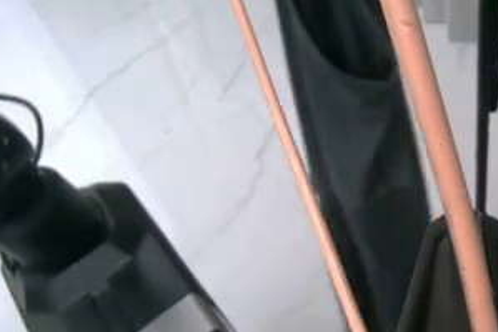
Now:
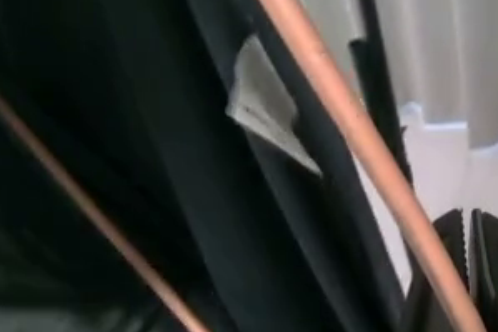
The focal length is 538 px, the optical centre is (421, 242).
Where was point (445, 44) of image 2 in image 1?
out of view
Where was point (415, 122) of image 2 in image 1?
out of view
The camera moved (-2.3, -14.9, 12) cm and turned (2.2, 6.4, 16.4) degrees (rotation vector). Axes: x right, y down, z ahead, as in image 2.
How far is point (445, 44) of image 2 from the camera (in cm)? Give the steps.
In image 1: out of view, so can't triangulate
Estimated depth ~ 141.3 cm
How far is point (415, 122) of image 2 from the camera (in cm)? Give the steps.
In image 1: out of view, so can't triangulate
Estimated depth ~ 166.2 cm
